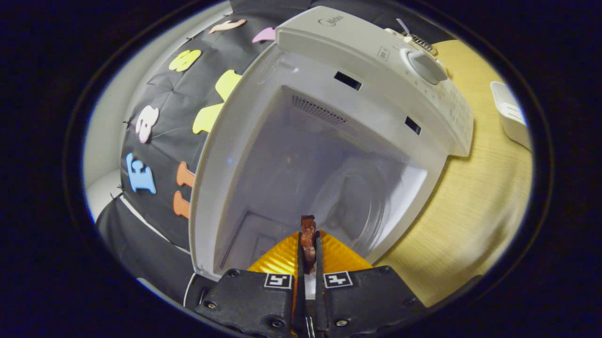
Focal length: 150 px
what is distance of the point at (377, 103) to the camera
10.3 centimetres
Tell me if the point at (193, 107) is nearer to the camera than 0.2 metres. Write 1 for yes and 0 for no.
0
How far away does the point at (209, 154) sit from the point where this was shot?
9.4 centimetres
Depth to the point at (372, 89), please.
9.8 centimetres
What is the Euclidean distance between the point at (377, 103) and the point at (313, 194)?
28.3 centimetres
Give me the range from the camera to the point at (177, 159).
52.3 centimetres
